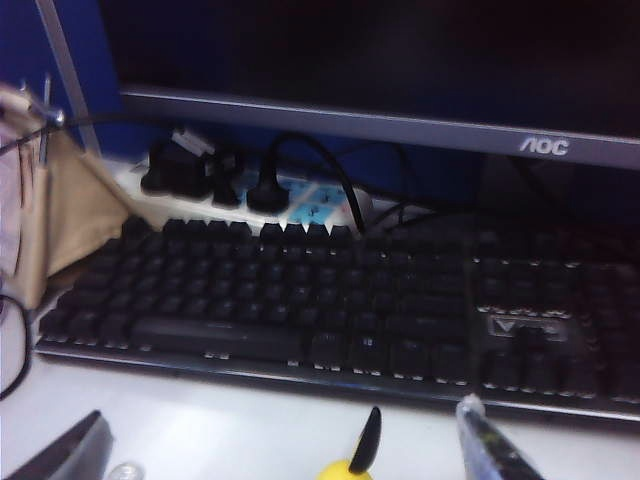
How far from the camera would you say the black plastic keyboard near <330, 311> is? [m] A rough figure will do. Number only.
0.28

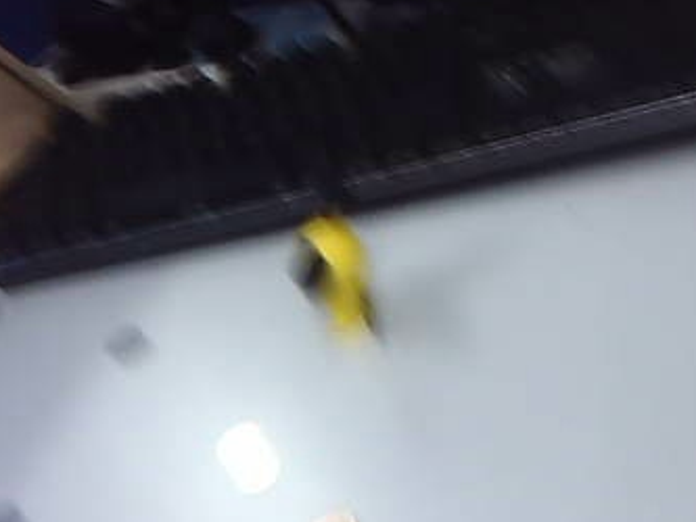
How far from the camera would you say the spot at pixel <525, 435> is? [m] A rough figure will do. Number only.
0.34

